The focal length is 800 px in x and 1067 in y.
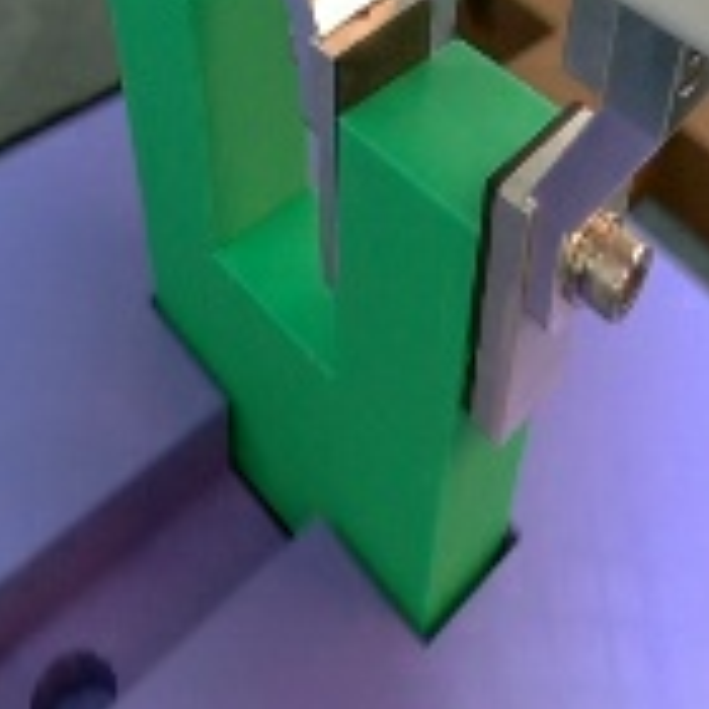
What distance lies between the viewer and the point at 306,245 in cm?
18.9

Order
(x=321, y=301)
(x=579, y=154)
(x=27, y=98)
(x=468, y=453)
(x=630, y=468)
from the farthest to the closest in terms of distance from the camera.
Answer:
1. (x=27, y=98)
2. (x=630, y=468)
3. (x=321, y=301)
4. (x=468, y=453)
5. (x=579, y=154)

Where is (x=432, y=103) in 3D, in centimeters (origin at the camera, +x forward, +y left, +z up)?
(13.6, -1.3, 3.1)

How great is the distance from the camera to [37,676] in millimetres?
180

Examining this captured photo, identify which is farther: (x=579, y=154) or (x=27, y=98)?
(x=27, y=98)

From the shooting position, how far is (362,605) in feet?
0.568

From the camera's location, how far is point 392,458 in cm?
15.8

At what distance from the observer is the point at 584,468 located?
0.199 m

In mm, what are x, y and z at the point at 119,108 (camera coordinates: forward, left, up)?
(261, 74, 57)

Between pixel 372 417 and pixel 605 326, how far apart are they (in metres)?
0.099

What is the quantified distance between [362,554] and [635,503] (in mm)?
70

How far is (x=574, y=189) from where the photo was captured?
108 millimetres

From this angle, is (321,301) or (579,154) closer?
(579,154)

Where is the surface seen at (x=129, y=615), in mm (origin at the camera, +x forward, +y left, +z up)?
(191, 55, -48)

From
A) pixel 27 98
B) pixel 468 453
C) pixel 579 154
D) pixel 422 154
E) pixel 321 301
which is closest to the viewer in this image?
pixel 579 154

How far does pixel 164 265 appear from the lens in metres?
0.207

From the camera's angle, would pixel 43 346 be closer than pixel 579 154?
No

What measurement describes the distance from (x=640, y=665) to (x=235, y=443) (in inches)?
4.30

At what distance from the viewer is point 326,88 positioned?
0.434 feet

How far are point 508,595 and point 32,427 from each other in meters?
0.116

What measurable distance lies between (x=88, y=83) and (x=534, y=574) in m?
0.253

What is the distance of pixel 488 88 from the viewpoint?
140 mm

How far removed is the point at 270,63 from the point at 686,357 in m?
0.131
